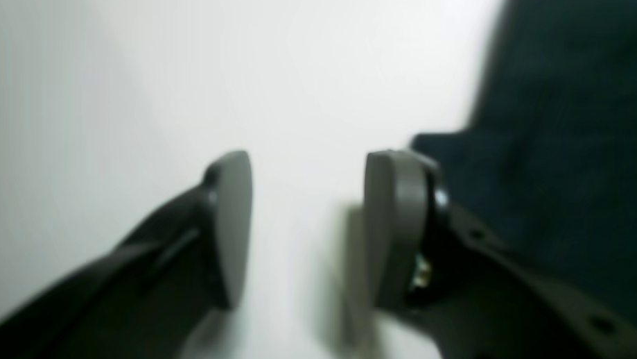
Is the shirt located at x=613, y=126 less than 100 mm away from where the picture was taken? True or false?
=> false
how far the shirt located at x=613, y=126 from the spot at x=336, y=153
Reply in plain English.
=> Just about 93 mm.
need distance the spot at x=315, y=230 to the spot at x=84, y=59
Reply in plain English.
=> Around 123 mm.
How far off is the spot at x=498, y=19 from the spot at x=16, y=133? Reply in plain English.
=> It comes to 206 mm.
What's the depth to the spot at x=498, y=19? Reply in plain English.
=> 137 mm or so.
